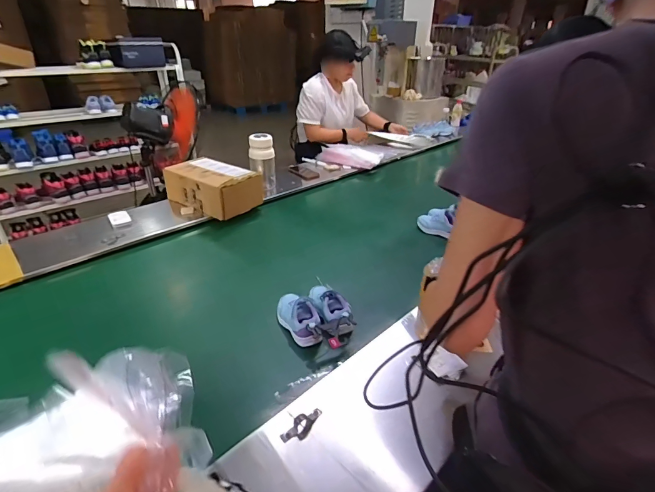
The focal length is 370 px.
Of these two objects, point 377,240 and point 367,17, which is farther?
point 367,17

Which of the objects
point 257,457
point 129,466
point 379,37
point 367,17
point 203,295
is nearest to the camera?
point 129,466

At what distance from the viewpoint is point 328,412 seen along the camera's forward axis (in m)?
0.621

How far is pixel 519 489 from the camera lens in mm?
417

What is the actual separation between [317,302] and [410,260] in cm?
36.1

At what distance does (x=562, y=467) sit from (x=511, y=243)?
0.827 feet

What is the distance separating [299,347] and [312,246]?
0.460m

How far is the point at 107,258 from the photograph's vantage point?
1086 millimetres

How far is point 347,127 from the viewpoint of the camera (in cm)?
203.8

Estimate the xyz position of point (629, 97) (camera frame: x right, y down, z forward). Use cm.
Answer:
(20.8, -10.2, 25.5)

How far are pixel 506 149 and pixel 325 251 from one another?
86.4 centimetres

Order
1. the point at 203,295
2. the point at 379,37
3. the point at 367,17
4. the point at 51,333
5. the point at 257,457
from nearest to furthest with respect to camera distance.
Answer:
the point at 257,457 → the point at 51,333 → the point at 203,295 → the point at 379,37 → the point at 367,17

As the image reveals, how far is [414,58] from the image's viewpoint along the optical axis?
7.302 feet

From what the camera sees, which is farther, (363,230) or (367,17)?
(367,17)

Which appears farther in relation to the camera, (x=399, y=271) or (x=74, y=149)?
(x=74, y=149)

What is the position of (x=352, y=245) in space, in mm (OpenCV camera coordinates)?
(78, -1, 1143)

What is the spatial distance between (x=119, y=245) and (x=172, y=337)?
321mm

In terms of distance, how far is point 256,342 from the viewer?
3.992 feet

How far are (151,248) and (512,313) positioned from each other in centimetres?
106.3

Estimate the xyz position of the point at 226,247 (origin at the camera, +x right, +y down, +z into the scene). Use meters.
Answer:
(-0.329, 0.005, 1.208)

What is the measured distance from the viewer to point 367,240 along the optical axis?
1124 mm

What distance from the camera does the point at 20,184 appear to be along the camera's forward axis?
1.917m

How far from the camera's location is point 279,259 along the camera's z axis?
1204 millimetres
